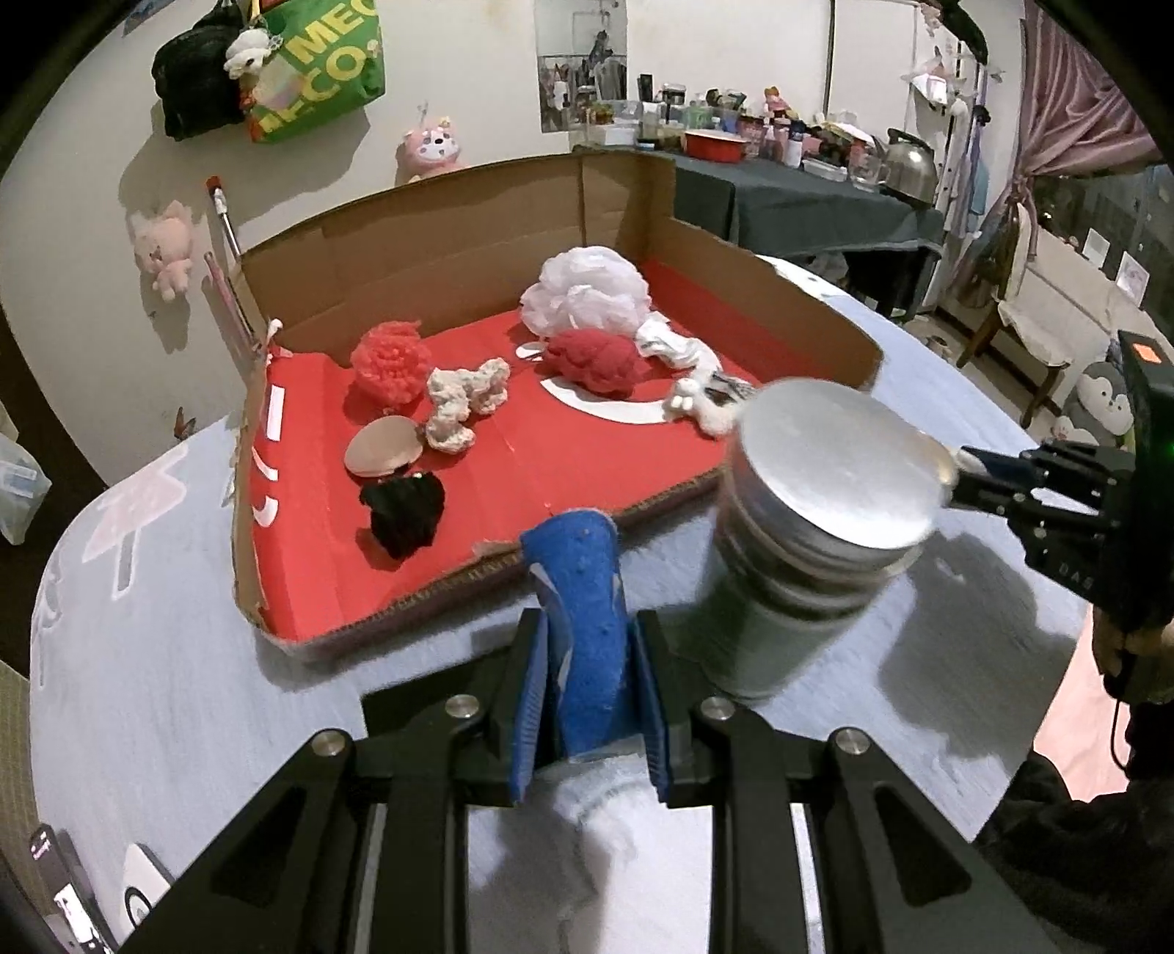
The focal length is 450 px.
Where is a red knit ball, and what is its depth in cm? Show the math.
Pixel: (595, 360)
Opposite edges: (544, 346), (649, 377)
Span in the image = sqrt((649 - 544)^2 + (377 - 346)^2) = 109 px
Physical span ≈ 7.3 cm
Depth = focal length * physical span / span in the image = 450 * 7.3 / 109 = 30.1 cm
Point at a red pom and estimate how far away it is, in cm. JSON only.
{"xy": [389, 360], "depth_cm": 26.2}
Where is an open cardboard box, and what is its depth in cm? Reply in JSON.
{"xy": [456, 213], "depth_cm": 28.3}
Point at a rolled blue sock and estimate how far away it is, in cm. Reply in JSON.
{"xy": [584, 588], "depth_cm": 11.9}
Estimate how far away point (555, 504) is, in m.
0.23
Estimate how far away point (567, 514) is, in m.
0.13
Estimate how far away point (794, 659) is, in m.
0.13
